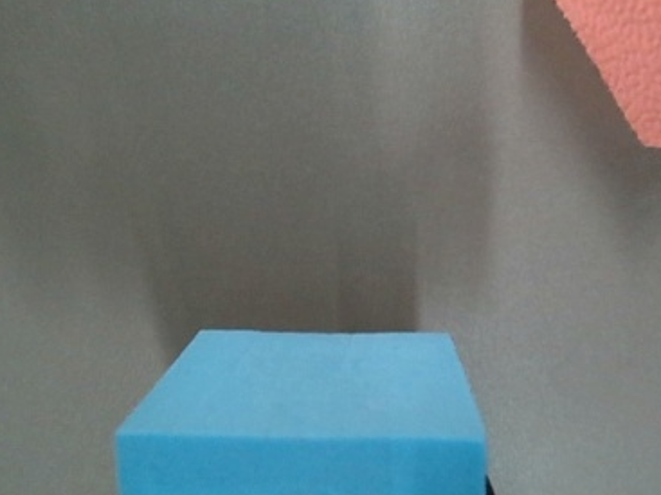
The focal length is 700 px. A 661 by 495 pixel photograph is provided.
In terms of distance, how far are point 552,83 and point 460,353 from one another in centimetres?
7.9

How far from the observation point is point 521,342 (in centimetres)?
19.7

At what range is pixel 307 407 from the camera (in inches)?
4.60

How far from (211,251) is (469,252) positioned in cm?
7.1

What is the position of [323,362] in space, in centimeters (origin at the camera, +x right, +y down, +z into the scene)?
(-0.1, 2.3, 14.0)

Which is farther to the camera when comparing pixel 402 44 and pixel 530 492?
pixel 530 492

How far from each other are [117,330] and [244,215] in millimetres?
49

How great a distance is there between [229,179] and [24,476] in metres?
0.107

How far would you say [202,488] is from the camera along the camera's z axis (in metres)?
0.107

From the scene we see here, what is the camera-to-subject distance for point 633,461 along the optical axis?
0.202m

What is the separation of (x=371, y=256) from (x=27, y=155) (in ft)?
0.318

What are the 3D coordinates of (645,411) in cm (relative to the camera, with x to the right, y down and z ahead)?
(9.2, 4.8, 19.9)

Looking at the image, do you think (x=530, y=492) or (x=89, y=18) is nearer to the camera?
(x=89, y=18)

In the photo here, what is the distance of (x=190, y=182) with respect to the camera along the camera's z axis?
0.626 ft

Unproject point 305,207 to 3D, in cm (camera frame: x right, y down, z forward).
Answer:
(-0.7, -1.1, 19.1)

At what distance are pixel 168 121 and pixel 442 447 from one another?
0.121 m

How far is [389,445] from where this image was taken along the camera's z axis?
0.346 ft

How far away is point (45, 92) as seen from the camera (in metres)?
0.188

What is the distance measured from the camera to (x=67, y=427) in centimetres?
20.5

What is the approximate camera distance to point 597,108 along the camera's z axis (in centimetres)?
18.5
